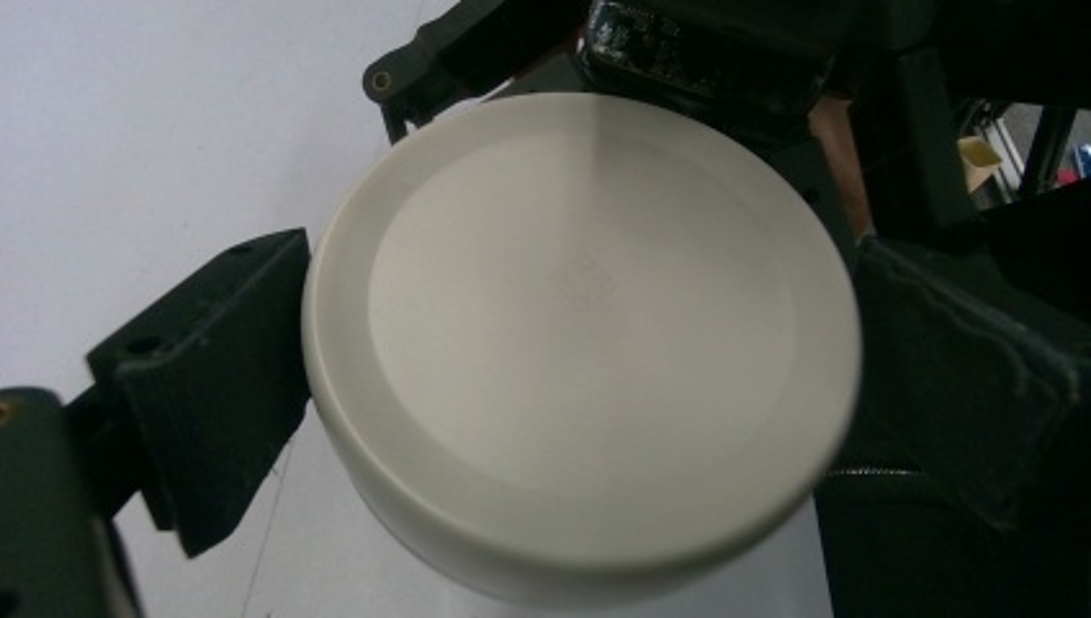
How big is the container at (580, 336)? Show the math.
Physical size ~ 7.7 cm
Opposite edges: (346, 465), (815, 216)
Size in the image = sqrt((815 - 346)**2 + (465 - 216)**2) = 531 px
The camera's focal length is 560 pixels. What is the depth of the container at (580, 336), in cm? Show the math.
Distance from the camera = focal length * physical size / size in the image = 560 * 7.7 / 531 = 8.1 cm
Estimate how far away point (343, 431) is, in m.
0.068
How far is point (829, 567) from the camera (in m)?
0.202
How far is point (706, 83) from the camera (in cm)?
11.9
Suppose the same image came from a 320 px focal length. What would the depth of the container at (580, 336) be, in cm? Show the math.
Distance from the camera = focal length * physical size / size in the image = 320 * 7.7 / 531 = 4.6 cm
